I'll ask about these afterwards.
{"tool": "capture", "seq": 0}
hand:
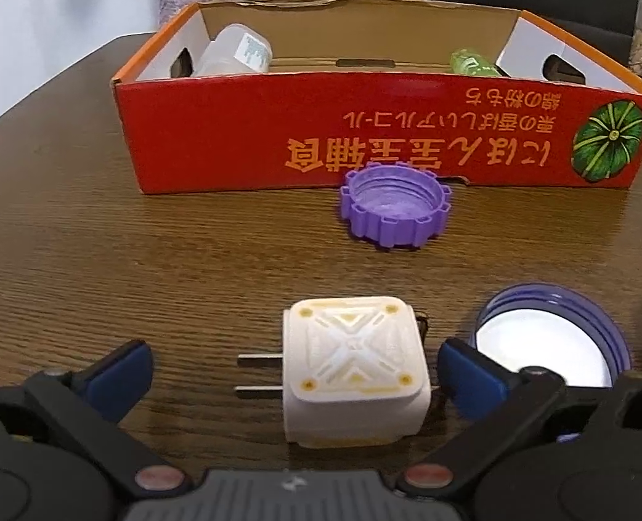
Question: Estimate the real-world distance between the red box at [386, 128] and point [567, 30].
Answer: 37 centimeters

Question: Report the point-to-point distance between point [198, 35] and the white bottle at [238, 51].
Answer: 14 centimeters

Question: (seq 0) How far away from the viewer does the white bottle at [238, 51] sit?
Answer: 26 centimeters

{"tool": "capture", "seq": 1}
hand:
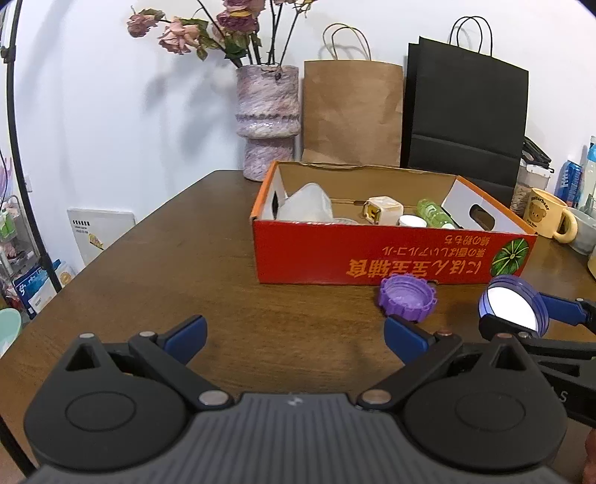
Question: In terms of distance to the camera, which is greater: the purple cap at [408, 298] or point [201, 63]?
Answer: point [201, 63]

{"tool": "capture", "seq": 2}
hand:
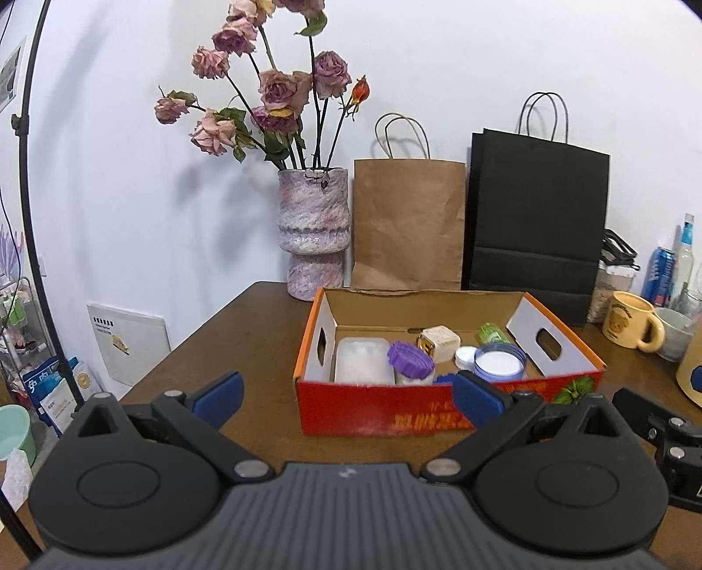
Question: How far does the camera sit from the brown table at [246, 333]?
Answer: 49 centimeters

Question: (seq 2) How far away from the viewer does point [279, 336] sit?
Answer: 49 centimeters

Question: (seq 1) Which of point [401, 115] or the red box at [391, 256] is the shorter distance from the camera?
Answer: the red box at [391, 256]

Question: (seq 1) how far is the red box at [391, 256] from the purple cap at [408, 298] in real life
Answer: 4 centimeters

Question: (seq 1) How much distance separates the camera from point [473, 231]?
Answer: 24 centimeters

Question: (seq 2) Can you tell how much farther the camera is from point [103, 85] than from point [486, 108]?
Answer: 10 centimeters

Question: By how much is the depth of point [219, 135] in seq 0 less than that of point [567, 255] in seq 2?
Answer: 25 centimeters

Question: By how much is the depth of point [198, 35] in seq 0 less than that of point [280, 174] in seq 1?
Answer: 8 centimeters

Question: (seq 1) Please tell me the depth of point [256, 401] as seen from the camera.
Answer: 6 centimeters

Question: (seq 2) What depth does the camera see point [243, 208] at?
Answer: 69 centimeters

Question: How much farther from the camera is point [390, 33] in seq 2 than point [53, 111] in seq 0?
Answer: 13 centimeters

